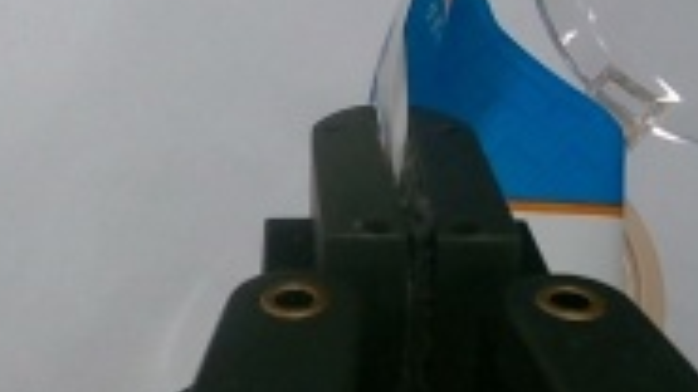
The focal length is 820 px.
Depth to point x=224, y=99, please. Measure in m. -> 0.301
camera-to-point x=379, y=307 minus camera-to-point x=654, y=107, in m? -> -0.099
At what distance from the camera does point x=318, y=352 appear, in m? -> 0.071
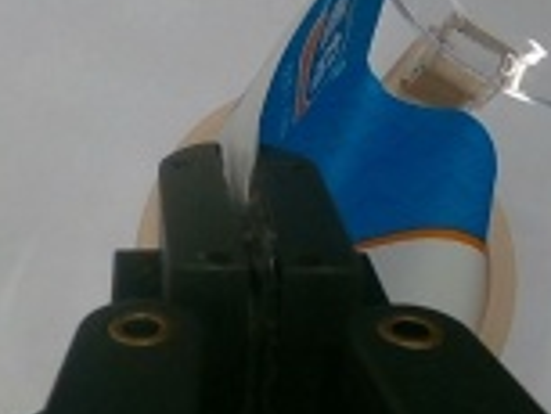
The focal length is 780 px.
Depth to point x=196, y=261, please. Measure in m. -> 0.088
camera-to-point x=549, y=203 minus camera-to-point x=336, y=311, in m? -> 0.198
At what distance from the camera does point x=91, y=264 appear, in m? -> 0.244
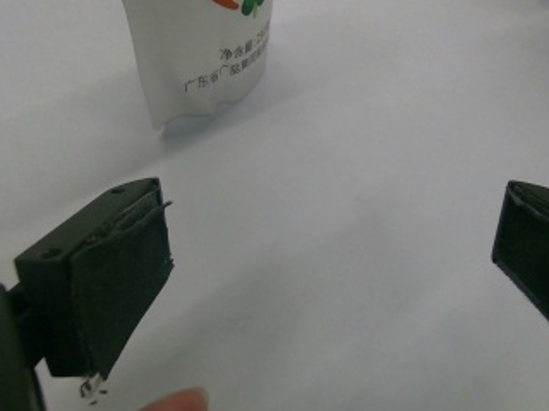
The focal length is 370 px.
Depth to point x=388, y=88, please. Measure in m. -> 0.201
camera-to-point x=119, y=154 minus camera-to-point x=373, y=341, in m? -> 0.035
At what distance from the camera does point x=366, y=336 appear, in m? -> 0.134
